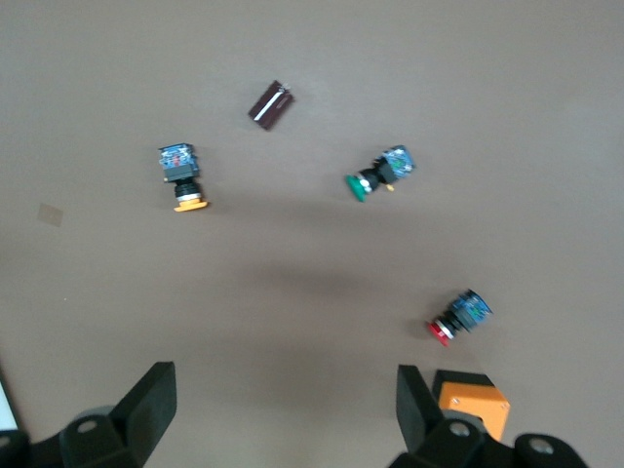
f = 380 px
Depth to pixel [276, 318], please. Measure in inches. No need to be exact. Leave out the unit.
20

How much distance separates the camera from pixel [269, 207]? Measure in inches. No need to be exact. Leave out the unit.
19

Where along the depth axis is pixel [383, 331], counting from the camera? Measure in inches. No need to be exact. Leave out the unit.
21

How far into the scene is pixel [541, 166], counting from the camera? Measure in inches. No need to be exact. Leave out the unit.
19

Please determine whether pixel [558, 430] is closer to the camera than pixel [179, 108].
no

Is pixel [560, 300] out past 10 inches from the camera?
yes

